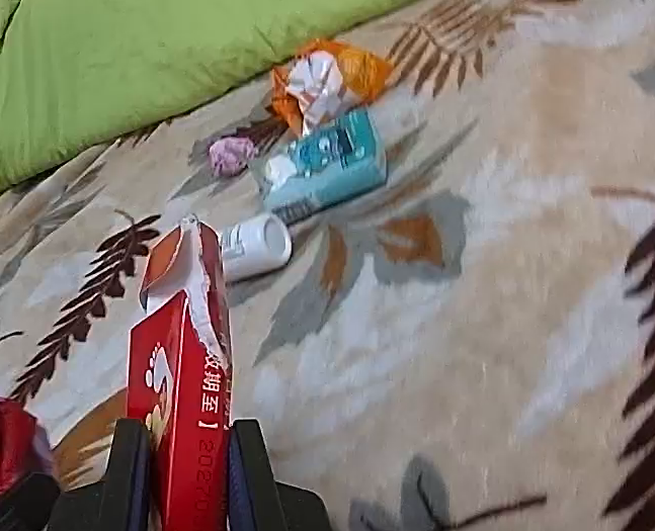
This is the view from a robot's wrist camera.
[request] Tell me the distance from the viewpoint to the spot at pixel (x=391, y=125).
[reply] about 38.4 centimeters
[request] Estimate, in the real 3D scene, the distance from the spot at pixel (x=62, y=346) to the spot at pixel (x=322, y=180).
[reply] about 21.0 centimeters
[request] Which of these is closer to the viewer: the spot at pixel (x=481, y=484) or the spot at pixel (x=457, y=123)?
[reply] the spot at pixel (x=481, y=484)
[request] Is the distance from the camera to the spot at pixel (x=297, y=270) greater than the distance to the spot at pixel (x=62, y=346)?
[reply] no
[request] Less than 20 centimeters from the camera: is that where the spot at pixel (x=322, y=180) is?
[reply] no
[request] The spot at pixel (x=104, y=146): more than 40 centimeters from the lens or not?
[reply] yes
[request] What's the distance between the spot at pixel (x=481, y=484) and the spot at pixel (x=104, y=146)?
[reply] about 56.3 centimeters
